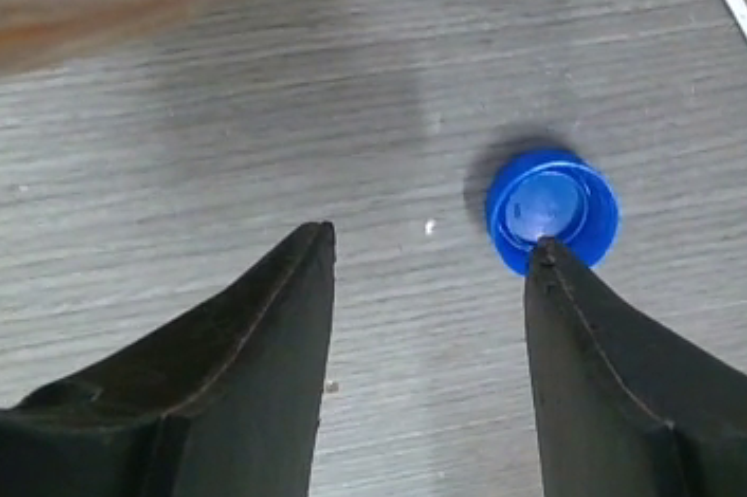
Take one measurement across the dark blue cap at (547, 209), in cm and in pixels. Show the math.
True size ≈ 3.1 cm
Opposite edges: (485, 218), (617, 201)
Size in pixels = √((617 - 485)² + (218 - 201)²) = 133 px
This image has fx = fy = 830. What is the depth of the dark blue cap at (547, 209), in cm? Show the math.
Depth = focal length × true size / size in pixels = 830 × 3.1 / 133 = 19.3 cm
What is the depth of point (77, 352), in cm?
19.8
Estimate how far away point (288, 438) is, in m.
0.105
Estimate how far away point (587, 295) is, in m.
0.106
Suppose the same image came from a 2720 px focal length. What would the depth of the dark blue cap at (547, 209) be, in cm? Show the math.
Depth = focal length × true size / size in pixels = 2720 × 3.1 / 133 = 63.4 cm
